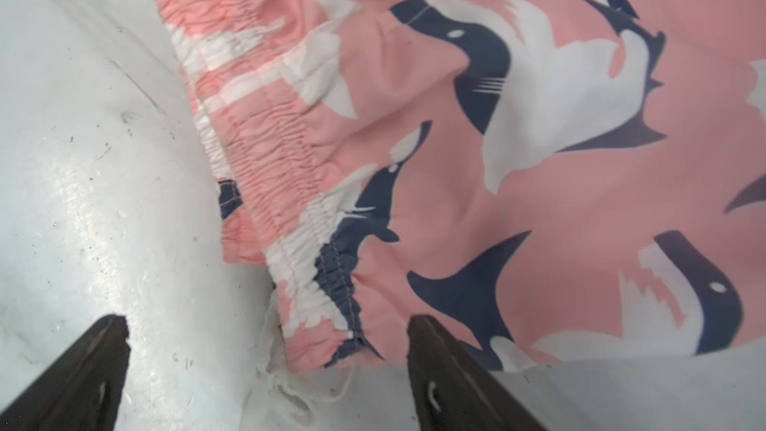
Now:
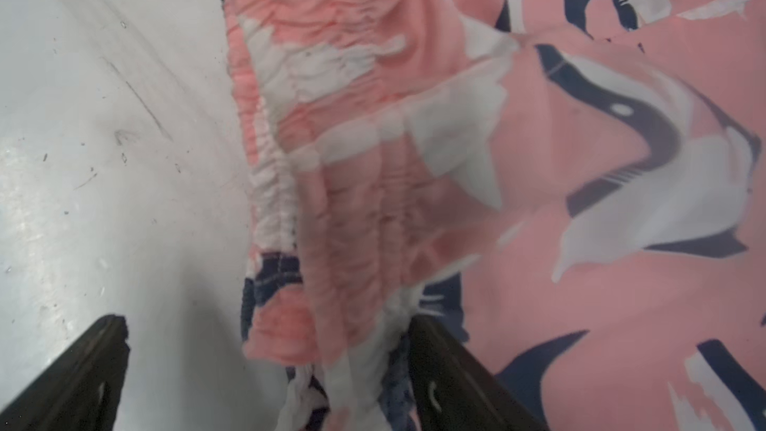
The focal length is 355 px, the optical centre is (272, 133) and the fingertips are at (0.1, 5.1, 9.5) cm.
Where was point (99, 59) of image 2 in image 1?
[103, 59]
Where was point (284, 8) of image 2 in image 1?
[189, 14]
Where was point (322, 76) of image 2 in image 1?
[222, 52]
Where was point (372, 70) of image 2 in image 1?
[262, 43]
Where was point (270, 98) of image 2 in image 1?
[188, 71]
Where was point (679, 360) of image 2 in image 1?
[633, 251]
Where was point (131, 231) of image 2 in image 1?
[141, 188]
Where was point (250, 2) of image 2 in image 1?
[169, 14]
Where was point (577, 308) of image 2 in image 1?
[519, 212]
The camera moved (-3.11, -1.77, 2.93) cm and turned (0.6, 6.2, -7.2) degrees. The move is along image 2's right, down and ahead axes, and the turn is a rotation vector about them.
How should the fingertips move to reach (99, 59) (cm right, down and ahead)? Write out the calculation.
In image 1: (103, 59)
Lens distortion: small
With the camera's turn undone = (103, 59) rotated by (-0.6, -6.2, 7.2) degrees = (65, 34)
Shift in x = 65 - 99 = -34 px
Pixels from centre = 65 - 272 = -207 px
Depth = (focal length × move right - pixels from centre × move ahead) / shift = (355 × (-3.11) - (-207) × 2.93) / (-34) = (-1104.05 - (-606.51)) / (-34) = -497.54 / (-34) = 14.6 cm
Right of the camera ≈ -7.1 cm
Down from the camera ≈ -2.8 cm
Offset = (right, down, depth) - fingertips = (-7.1, -2.8, 14.6) - (0.1, 5.1, 9.5) = (-7.2, -7.9, 5.1) cm
Would the fingertips close on that exact spot? no
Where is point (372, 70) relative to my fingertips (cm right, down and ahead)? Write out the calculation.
In image 1: (262, 43)
Lens distortion: small
With the camera's turn undone = (262, 43) rotated by (-0.6, -6.2, 7.2) degrees = (235, 43)
Shift in x = 235 - 372 = -137 px
Pixels from centre = 235 - 272 = -37 px
Depth = (focal length × move right - pixels from centre × move ahead) / shift = (355 × (-3.11) - (-37) × 2.93) / (-137) = (-1104.05 - (-108.41)) / (-137) = -995.64 / (-137) = 7.3 cm
Right of the camera = (x - centre x) × depth / focal length = (372 - 272) × 7.3 / 355 = 2.1 cm
Down from the camera = (y - centre y) × depth / focal length = (70 - 133) × 7.3 / 355 = -1.3 cm
Offset = (right, down, depth) - fingertips = (2.1, -1.3, 7.3) - (0.1, 5.1, 9.5) = (2.0, -6.4, -2.2) cm
Would the fingertips close on that exact spot? no
